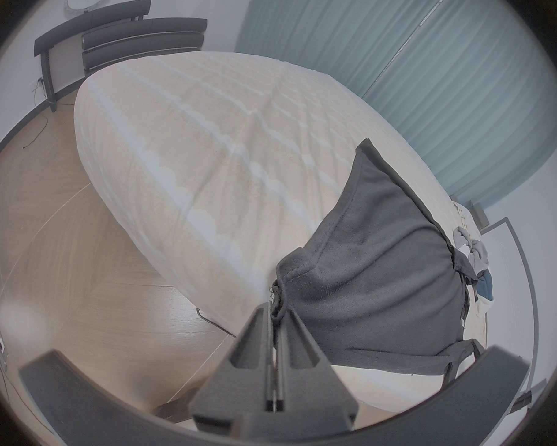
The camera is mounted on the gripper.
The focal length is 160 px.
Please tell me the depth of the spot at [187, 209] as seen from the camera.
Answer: Relative to the camera, the spot at [187, 209] sits at a depth of 112 mm.
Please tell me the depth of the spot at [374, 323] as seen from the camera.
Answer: Relative to the camera, the spot at [374, 323] sits at a depth of 128 mm.
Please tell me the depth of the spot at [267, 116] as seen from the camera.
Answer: Relative to the camera, the spot at [267, 116] sits at a depth of 209 mm.
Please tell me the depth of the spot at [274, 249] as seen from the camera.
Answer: Relative to the camera, the spot at [274, 249] sits at a depth of 125 mm.
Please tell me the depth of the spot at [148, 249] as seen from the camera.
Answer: Relative to the camera, the spot at [148, 249] sits at a depth of 141 mm.
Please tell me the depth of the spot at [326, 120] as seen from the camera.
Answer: Relative to the camera, the spot at [326, 120] sits at a depth of 297 mm.
